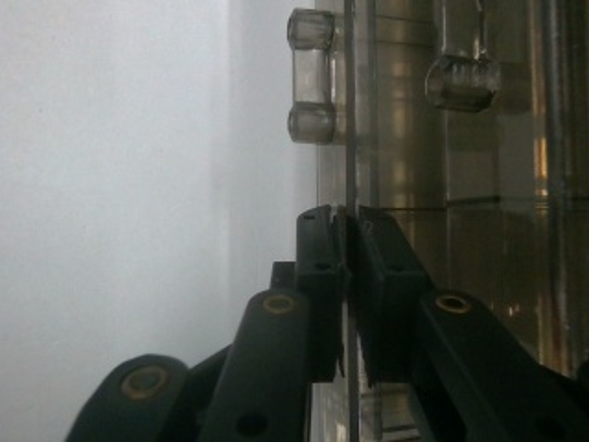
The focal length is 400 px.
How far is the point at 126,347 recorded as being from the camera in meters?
0.145

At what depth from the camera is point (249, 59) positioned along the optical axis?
0.156 metres

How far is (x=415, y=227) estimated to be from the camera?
0.528 feet

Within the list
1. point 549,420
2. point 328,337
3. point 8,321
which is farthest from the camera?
point 8,321

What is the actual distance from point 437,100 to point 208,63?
0.362 feet

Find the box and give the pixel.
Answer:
(505, 185)

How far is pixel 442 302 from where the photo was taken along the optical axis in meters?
0.070

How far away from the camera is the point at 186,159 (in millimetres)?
151

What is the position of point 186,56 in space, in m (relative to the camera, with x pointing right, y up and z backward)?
(-0.041, 0.062, -0.152)

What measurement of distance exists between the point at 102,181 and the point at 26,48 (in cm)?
5.2

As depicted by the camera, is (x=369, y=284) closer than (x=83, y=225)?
Yes

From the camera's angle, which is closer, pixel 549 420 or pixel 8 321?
pixel 549 420

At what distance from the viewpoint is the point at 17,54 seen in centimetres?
14.0

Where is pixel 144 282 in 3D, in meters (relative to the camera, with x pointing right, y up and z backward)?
(-0.055, -0.023, -0.147)

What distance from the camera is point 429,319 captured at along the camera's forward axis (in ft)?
0.215

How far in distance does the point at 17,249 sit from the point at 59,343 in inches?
1.41

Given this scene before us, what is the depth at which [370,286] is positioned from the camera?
0.260ft

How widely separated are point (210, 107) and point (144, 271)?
0.066 metres
